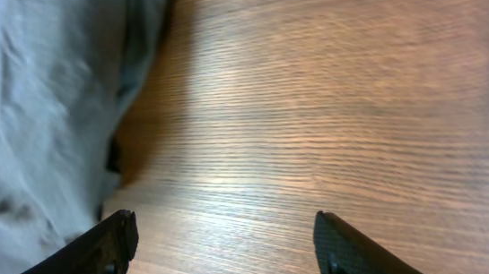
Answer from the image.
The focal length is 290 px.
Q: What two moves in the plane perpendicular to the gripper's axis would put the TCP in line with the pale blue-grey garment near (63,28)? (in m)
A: Left: 0.085 m and up: 0.052 m.
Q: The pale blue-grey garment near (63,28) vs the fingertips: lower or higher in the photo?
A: Higher.
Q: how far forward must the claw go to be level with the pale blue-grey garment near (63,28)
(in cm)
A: 8.4 cm.
